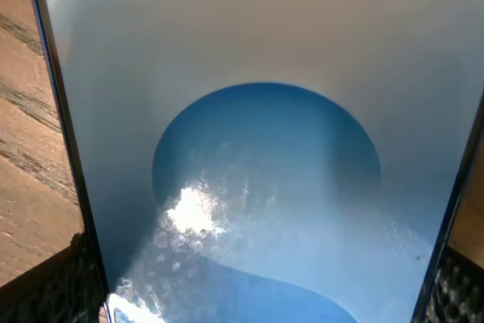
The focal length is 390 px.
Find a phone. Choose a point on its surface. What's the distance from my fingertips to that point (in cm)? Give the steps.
Where the fingertips would meet: pixel (261, 263), depth ≈ 9.5 cm
Phone: pixel (277, 40), depth ≈ 6.5 cm
Forward = object depth − fingertip depth = 6.5 − 9.5 = -3.0 cm
Right of the fingertips ≈ 0.3 cm
Down from the fingertips ≈ -4.7 cm
Distance = √(forward² + right² + down²) = √((-3.0)² + 0.3² + (-4.7)²) = 5.6 cm
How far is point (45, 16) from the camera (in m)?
0.064
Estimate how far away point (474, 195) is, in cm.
8.8
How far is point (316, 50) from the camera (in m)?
0.065
